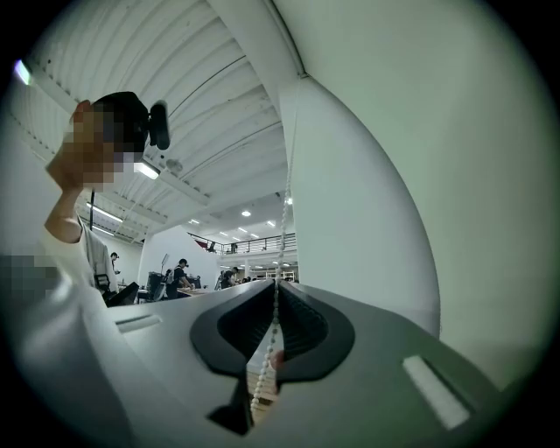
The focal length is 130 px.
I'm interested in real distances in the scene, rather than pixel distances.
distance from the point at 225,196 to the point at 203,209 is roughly 0.6 m
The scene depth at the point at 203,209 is 2.3 m.
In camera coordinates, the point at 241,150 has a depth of 1.5 m.
